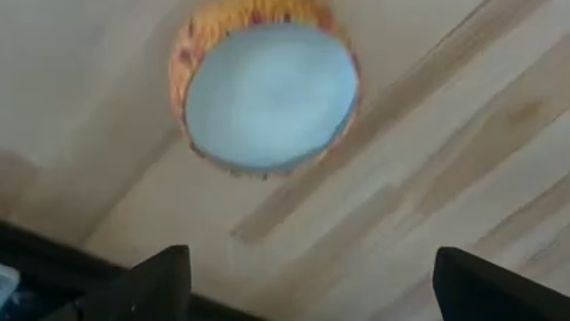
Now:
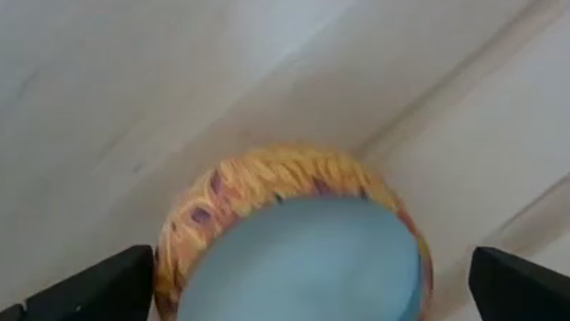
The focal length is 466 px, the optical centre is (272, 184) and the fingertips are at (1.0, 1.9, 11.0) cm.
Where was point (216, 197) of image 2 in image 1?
[192, 39]
